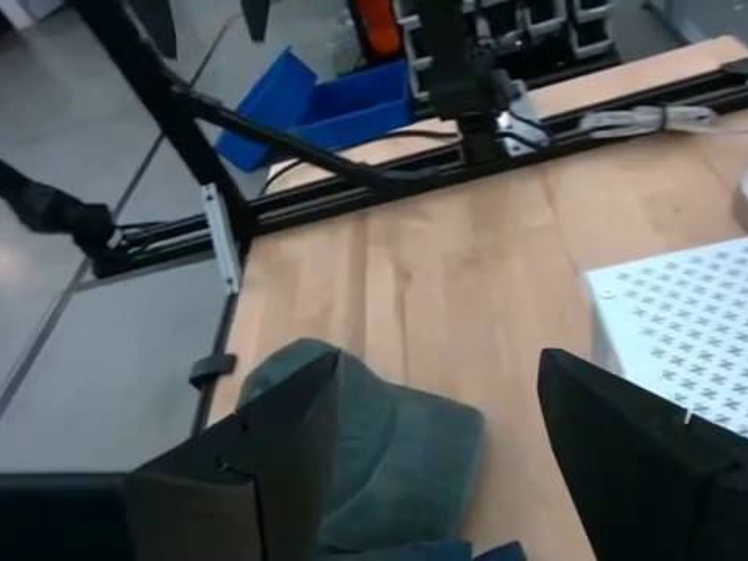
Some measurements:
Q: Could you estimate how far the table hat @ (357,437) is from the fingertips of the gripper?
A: About 32.3 centimeters.
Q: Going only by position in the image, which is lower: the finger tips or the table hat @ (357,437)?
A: The table hat @ (357,437).
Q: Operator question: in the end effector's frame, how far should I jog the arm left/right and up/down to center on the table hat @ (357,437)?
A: 3.8 centimeters left, 20.7 centimeters down.
